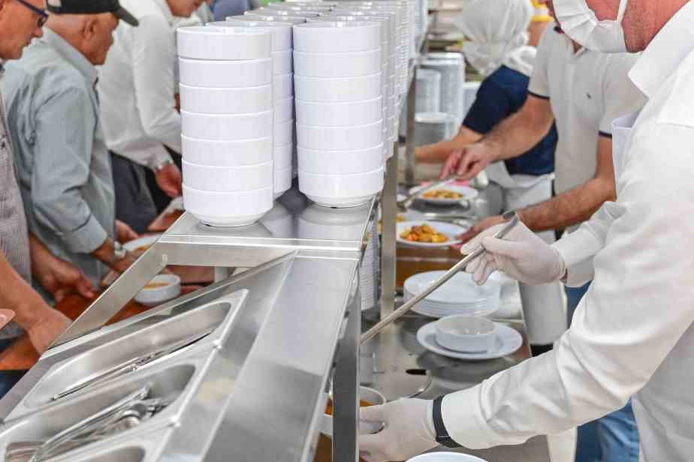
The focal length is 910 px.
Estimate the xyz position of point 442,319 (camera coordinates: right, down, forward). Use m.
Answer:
(0.20, 0.19, 1.97)

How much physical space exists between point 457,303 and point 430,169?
169 cm

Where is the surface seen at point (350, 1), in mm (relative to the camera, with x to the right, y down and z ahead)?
(7, -543, 2147)

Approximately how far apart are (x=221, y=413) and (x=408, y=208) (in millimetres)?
2374

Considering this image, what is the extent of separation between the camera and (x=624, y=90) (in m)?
2.40

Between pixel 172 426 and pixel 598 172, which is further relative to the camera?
pixel 598 172

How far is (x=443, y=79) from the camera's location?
4530mm

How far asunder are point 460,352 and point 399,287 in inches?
20.1

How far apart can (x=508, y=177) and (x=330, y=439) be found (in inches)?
81.0

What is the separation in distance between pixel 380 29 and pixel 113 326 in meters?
0.54

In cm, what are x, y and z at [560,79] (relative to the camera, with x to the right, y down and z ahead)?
(62, -44, 270)

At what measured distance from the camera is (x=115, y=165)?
353 cm

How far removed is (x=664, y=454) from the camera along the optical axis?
4.30ft

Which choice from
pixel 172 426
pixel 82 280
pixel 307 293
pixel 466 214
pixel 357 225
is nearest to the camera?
pixel 172 426

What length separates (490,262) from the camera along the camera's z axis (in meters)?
1.63

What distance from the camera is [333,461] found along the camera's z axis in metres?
1.11

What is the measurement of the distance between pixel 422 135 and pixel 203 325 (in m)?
3.02

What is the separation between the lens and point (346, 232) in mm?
1146

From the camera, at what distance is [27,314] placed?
1.98m

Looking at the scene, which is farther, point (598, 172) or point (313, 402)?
point (598, 172)

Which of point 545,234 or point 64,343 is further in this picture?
point 545,234

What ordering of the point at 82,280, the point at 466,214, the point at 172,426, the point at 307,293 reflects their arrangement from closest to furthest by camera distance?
the point at 172,426 → the point at 307,293 → the point at 82,280 → the point at 466,214

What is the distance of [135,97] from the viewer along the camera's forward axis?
11.8 ft
